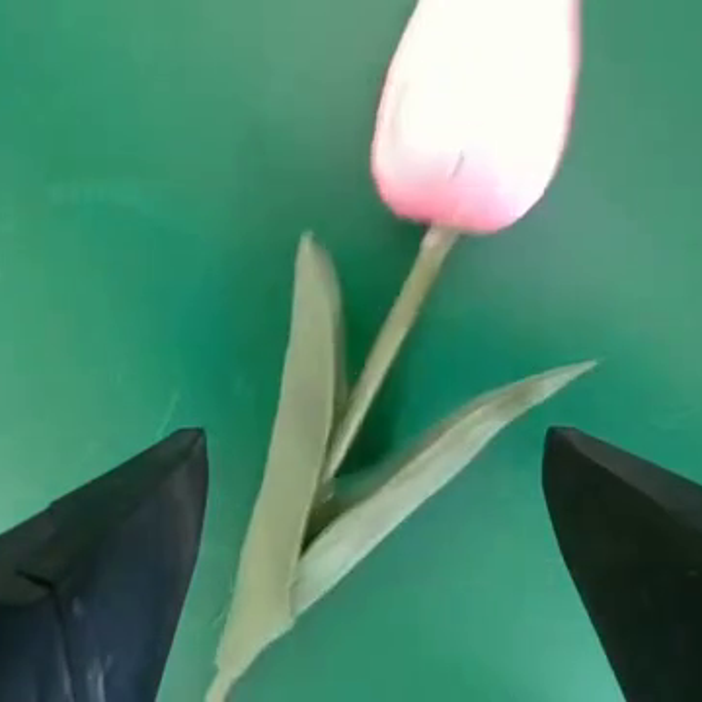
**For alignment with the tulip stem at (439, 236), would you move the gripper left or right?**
right

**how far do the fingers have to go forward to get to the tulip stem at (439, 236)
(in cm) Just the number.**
2.7

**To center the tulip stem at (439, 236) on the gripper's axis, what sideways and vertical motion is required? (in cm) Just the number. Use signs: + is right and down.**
[1.2, -3.2]

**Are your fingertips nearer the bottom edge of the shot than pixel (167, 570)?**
no

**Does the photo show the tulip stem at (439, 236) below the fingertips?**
no

